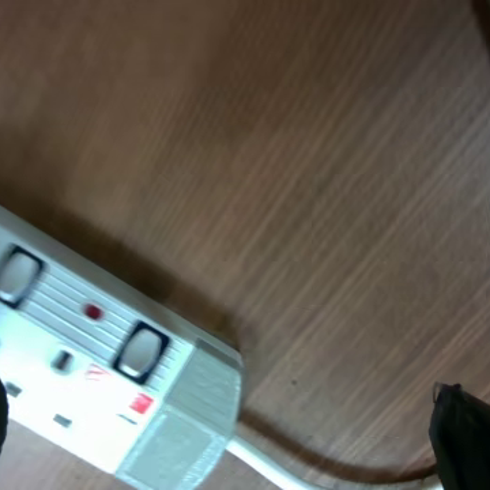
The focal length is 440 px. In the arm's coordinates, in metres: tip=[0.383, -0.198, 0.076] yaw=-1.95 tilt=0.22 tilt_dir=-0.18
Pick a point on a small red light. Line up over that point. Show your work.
Small red light: at (93, 311)
Spot straight below the gripper: (231, 283)
Offset right in the image ≈ -0.051 m
Offset up in the image ≈ -0.005 m
Image right, in the arm's axes = (cos(yaw), sin(yaw)) = (cos(-1.95), sin(-1.95)) = (-0.370, -0.929)
Image up, in the arm's axes = (-sin(yaw), cos(yaw)) = (0.929, -0.370)
Move = offset right * image right + offset up * image up = -0.051 * (-0.370, -0.929) + (-0.005) * (0.929, -0.370) = (0.014, 0.049) m
Target = tip + move = (0.383, -0.198) + (0.014, 0.049) = (0.397, -0.149) m
Length of the move = sqrt(0.014^2 + 0.049^2) = 0.051 m
Lined up before the move (within 0.02 m)? 0.051 >= 0.02, so no
